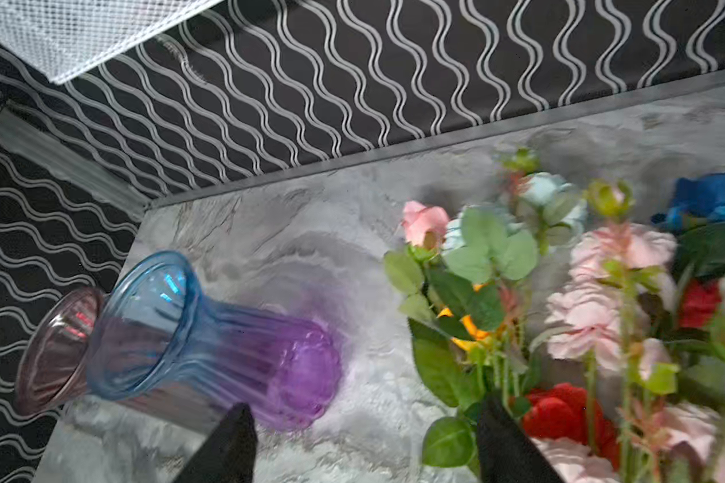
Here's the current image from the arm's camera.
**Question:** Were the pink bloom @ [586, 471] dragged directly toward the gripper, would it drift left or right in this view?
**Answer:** left

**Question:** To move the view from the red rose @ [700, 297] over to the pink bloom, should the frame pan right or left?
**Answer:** left

